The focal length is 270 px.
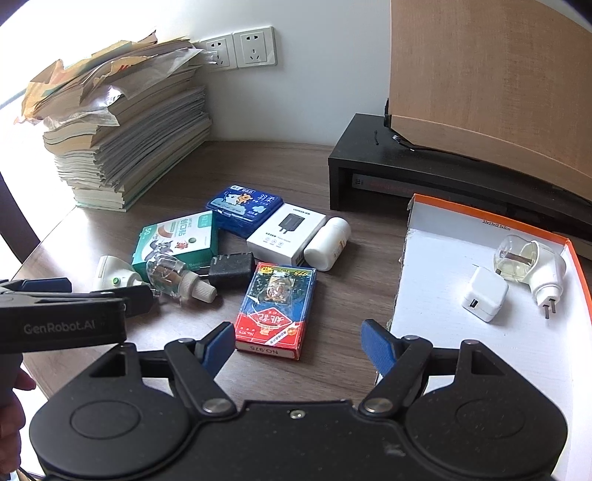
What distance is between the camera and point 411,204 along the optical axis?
29.4cm

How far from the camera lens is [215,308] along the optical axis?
26.3 cm

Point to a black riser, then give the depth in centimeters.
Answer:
[389,166], 28.2 centimeters

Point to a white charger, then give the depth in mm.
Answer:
[484, 300], 207 mm

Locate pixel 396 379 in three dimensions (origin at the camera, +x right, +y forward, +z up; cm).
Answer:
(2.6, 6.4, -3.2)

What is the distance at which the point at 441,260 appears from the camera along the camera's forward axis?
0.277m

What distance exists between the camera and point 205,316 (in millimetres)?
258

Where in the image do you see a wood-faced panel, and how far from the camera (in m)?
(480, 73), 0.226 m

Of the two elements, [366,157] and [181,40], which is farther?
[181,40]

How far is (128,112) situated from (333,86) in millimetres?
360

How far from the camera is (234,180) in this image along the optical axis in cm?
43.1

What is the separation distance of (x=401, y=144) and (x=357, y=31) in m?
0.235

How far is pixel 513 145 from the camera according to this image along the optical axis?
0.244 metres

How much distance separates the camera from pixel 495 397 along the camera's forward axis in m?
0.049

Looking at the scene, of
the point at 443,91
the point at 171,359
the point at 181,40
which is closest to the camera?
the point at 171,359

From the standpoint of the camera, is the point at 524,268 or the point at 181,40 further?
the point at 181,40

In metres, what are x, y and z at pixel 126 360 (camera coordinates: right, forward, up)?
(-0.054, 0.071, -0.032)

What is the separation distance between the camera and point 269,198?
328mm

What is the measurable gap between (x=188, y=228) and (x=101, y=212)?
27.6cm

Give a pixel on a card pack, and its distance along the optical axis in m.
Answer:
(277, 307), 0.236 m

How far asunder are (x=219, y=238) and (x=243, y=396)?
0.198 meters
